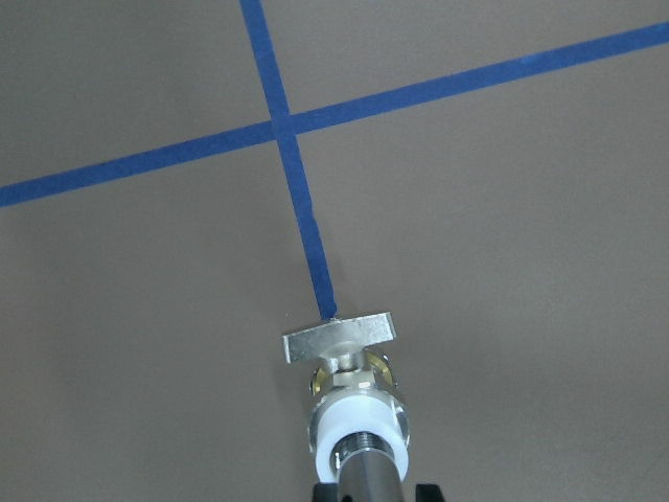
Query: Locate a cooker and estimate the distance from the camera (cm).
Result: I'd need a view that shows the cooker, and this one doesn't.
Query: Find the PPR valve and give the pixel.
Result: (352,404)
